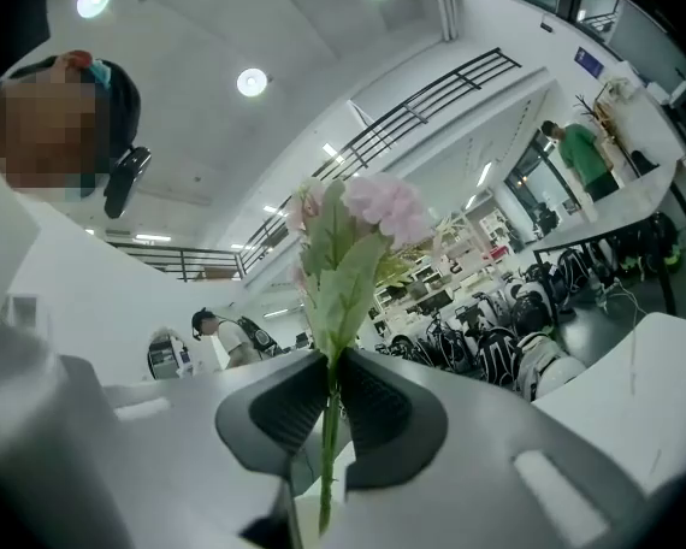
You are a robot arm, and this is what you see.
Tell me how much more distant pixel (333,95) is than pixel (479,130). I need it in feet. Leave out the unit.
2.9

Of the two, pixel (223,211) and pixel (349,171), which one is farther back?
pixel (223,211)

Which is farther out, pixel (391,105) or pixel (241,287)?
pixel (241,287)

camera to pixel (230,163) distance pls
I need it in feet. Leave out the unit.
11.5

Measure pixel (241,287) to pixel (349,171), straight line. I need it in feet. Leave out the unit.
11.3

